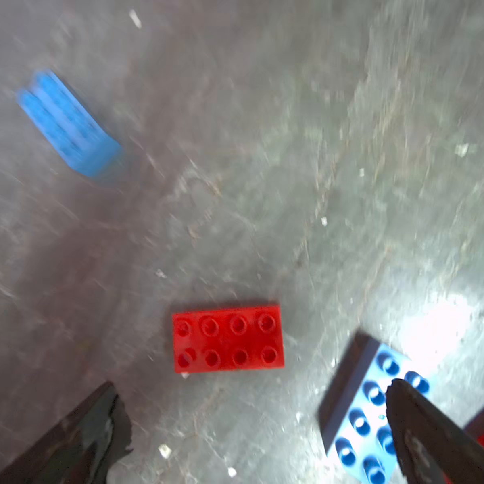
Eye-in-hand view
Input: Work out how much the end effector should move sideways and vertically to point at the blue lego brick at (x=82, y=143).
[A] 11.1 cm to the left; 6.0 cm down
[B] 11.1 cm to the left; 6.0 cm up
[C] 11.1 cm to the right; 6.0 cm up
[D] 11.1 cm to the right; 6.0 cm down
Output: B
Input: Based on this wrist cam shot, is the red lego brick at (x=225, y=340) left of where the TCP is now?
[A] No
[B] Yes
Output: B
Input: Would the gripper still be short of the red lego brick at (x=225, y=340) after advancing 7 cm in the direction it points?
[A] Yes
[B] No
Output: B
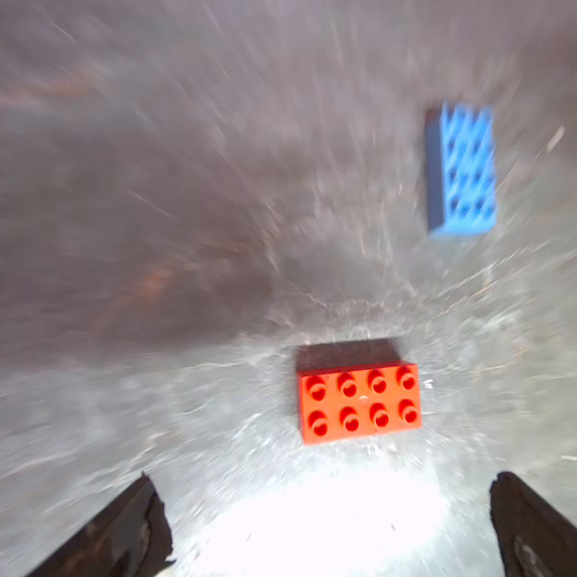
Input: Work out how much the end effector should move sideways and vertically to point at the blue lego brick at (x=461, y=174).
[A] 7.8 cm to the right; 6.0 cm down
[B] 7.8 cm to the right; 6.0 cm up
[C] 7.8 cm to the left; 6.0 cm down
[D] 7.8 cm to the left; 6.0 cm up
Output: B
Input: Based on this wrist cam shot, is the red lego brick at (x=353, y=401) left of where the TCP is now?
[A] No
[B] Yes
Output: A
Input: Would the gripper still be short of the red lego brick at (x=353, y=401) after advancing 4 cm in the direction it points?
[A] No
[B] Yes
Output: B
